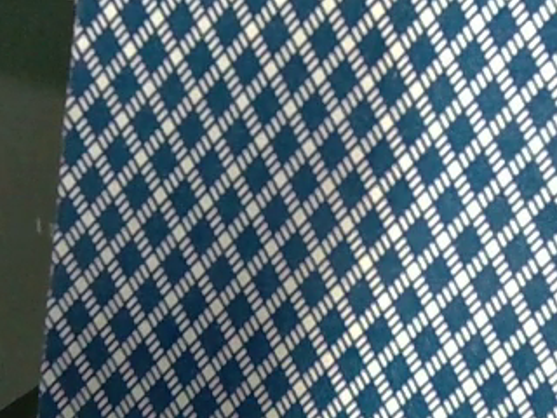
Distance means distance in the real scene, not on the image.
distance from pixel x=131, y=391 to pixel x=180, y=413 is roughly 0.2 in
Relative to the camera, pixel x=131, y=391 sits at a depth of 2.6 in.
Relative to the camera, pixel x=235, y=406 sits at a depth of 2.5 in.
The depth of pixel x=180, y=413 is 2.6 in.
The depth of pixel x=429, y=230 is 2.3 in.
